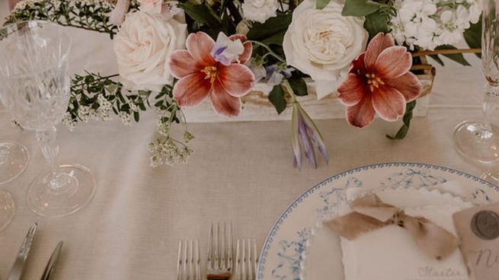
(1) What distance separates the beige silk ribbon bow at (393, 216) from the silver fork at (219, 252)?
a. 8.5 centimeters
b. 4.5 centimeters
c. 16.1 centimeters
Solution: c
(2) What's the straight distance from the stemmed glass at (497, 26) over to the blue and white patterned plate at (401, 176)?
a. 25.7 centimeters
b. 11.9 centimeters
c. 17.5 centimeters
Solution: c
(3) depth of the stemmed glass at (497, 26)
a. 259.9 centimeters
b. 64.4 centimeters
c. 163.3 centimeters
d. 102.6 centimeters
Solution: d
